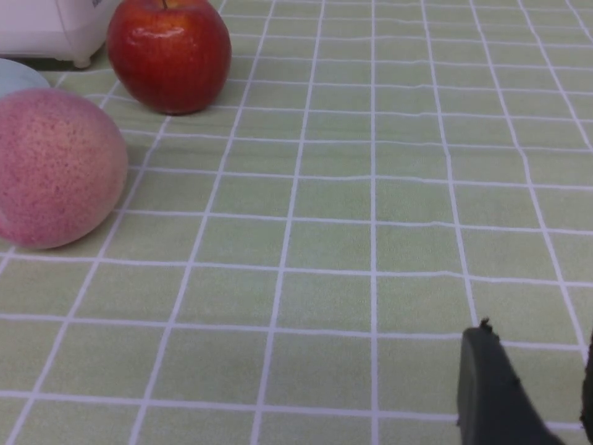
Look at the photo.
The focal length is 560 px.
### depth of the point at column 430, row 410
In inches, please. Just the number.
9

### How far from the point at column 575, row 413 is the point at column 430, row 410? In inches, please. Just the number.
2

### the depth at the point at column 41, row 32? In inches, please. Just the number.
16

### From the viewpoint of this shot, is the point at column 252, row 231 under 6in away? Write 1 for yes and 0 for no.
0

